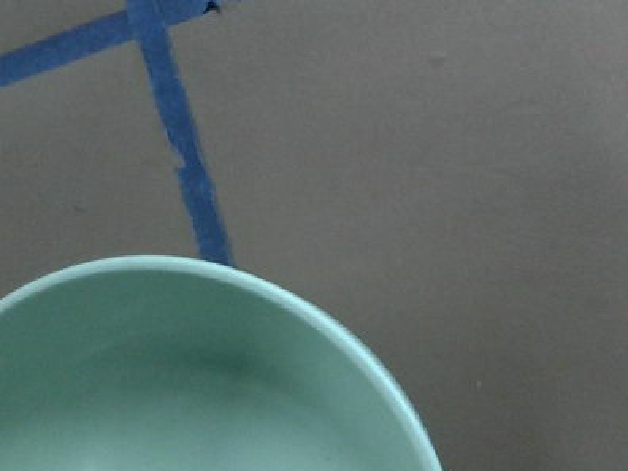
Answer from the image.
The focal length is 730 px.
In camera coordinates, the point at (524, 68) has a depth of 20 cm.
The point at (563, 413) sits 20 cm from the camera.
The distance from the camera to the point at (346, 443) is 19 cm.
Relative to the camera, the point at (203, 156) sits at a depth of 22 cm.
